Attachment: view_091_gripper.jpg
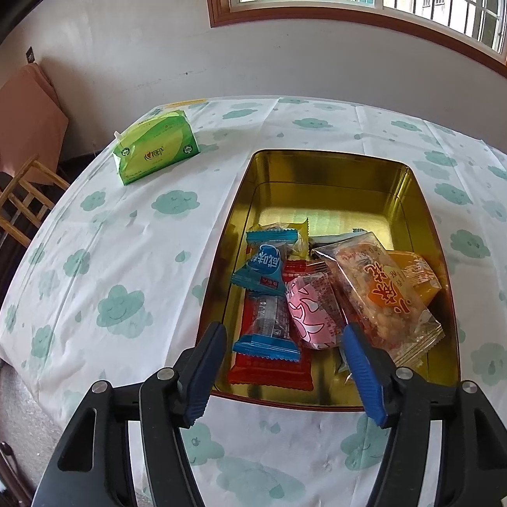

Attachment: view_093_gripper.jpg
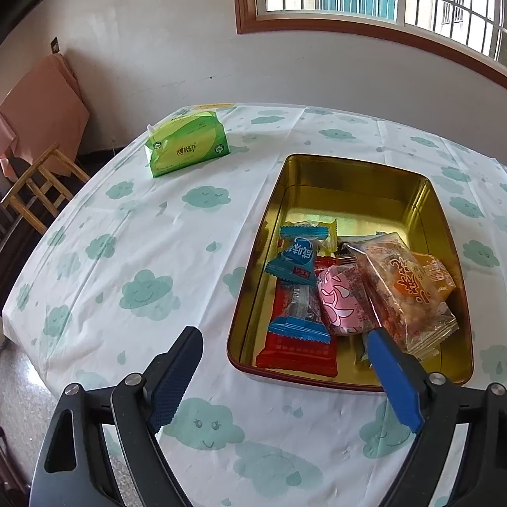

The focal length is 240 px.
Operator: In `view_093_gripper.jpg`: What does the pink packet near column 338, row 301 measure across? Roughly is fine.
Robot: ~3 cm
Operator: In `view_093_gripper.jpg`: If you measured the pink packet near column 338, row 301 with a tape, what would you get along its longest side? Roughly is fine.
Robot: ~5 cm
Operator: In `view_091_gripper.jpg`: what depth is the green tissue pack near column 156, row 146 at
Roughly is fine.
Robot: ~29 cm
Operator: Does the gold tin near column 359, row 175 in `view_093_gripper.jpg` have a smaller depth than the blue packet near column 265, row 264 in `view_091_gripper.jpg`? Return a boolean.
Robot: false
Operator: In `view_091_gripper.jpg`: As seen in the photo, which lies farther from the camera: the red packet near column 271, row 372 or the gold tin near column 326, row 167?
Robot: the gold tin
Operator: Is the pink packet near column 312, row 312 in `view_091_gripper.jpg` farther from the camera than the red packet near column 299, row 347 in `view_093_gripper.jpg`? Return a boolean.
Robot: false
